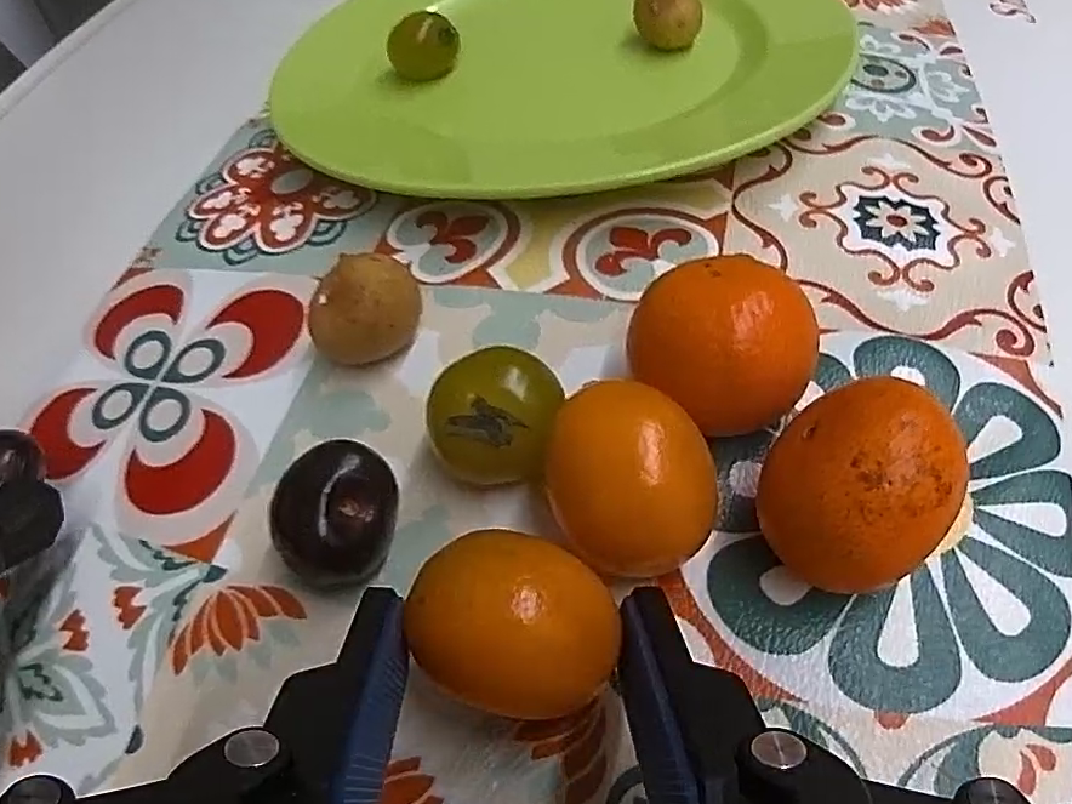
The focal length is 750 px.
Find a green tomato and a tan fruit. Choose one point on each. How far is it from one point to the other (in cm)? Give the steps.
Green tomato: at (494, 412), depth ≈ 14.6 cm
Tan fruit: at (363, 308), depth ≈ 17.3 cm
Difference in the image plane ≈ 4.0 cm
Depth difference = 17.3 − 14.6 = 2.7 cm
Distance = √(difference in the image plane² + depth difference²) = √(4.0² + 2.7²) = 4.8 cm
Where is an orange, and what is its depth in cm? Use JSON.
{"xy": [513, 623], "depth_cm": 10.6}
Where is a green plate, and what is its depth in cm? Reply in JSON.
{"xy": [563, 140], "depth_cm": 22.5}
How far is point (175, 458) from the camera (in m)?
0.184
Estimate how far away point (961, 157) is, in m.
0.205
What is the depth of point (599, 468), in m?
0.130
